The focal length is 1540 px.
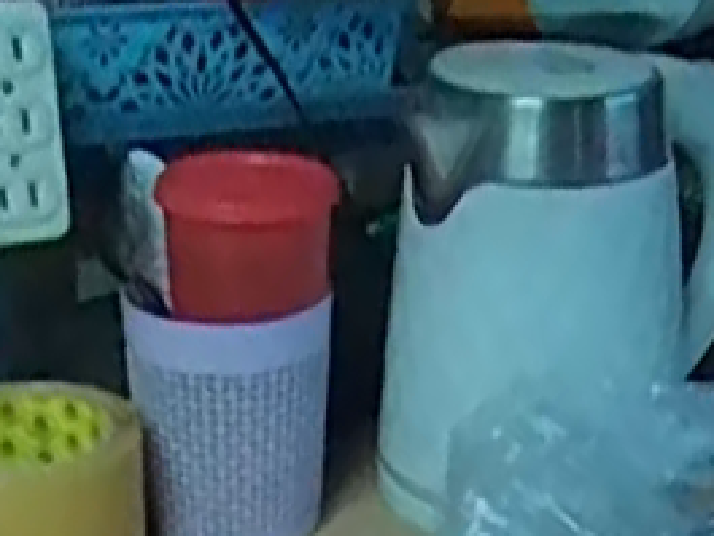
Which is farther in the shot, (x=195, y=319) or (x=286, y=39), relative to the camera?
(x=286, y=39)

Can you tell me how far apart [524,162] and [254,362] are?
151 millimetres

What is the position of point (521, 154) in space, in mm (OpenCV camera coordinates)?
(74, -51, 697)

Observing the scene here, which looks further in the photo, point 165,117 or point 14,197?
point 165,117

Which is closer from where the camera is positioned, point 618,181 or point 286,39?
point 618,181

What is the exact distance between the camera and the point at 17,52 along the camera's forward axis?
2.134 ft

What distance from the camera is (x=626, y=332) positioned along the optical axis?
670 mm

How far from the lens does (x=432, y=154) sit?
68.6 centimetres

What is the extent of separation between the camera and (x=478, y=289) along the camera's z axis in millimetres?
670

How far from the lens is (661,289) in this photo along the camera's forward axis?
0.705 metres

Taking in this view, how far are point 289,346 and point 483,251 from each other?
9.6cm

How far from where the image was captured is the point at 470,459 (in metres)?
0.514

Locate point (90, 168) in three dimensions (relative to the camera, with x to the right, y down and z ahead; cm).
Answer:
(-11.6, -4.4, 69.2)

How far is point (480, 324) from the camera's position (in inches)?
26.45

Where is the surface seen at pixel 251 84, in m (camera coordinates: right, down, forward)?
(-0.050, -0.088, 0.753)

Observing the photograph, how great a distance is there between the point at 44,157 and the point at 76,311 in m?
0.087

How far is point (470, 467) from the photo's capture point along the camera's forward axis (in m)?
0.512

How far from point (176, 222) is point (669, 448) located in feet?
0.760

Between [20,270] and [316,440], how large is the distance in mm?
158

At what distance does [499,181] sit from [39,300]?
221 mm

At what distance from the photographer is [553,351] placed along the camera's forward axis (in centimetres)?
65.7
